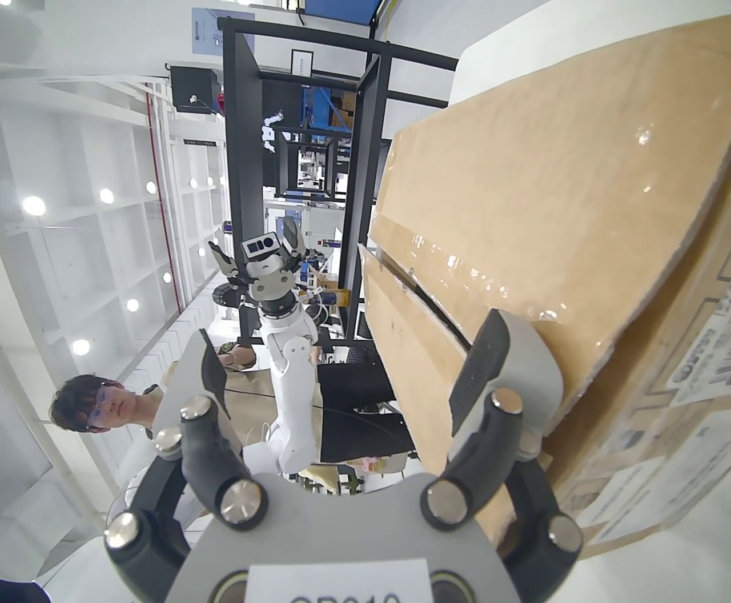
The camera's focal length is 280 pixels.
Along the camera's viewing axis, pixel [421, 352] is 18.6 centimeters out.
In this image, the depth of pixel [566, 336] is roughly 8.0 centimeters.
The 3D distance between pixel [566, 336] and pixel [421, 352] comes to 11.0 centimeters.
Relative to the camera, pixel [113, 176] sits at a depth of 355.4 centimeters.
The distance from the camera to pixel [534, 330] is 8.5 centimeters.
Between pixel [650, 450] and pixel [337, 394], the one more in the foreground is pixel [650, 450].
